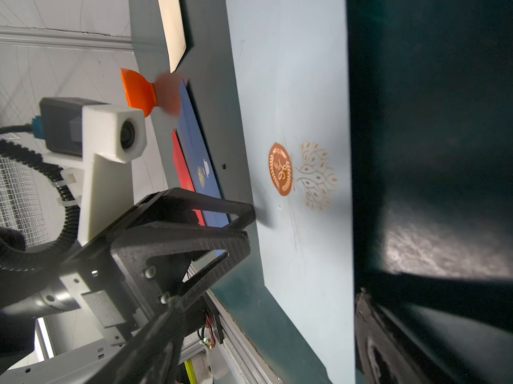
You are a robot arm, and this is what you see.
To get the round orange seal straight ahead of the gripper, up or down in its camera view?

up

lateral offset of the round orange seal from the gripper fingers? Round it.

1 cm right

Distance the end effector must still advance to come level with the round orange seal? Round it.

about 7 cm

